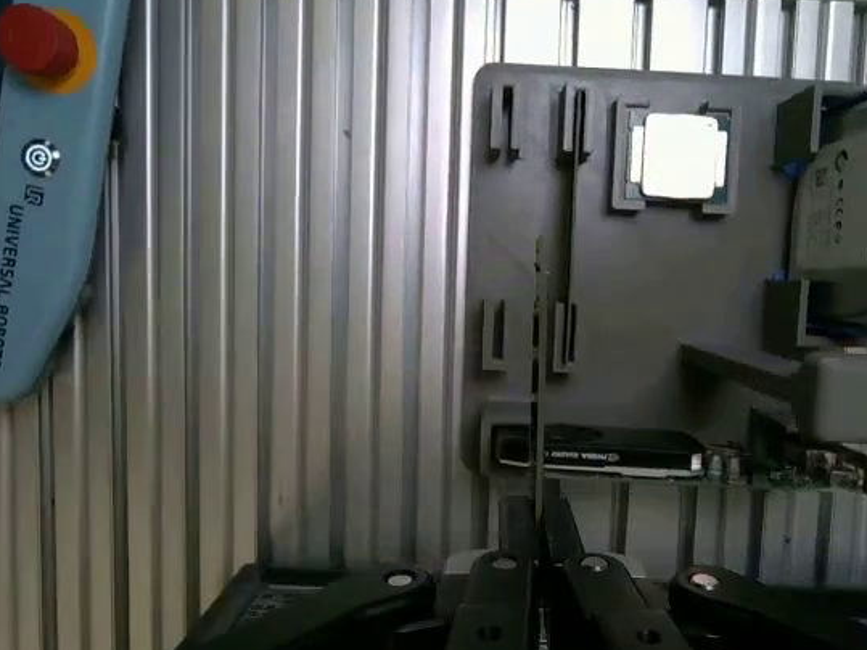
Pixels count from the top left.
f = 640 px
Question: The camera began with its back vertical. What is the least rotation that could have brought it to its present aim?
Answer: 86°

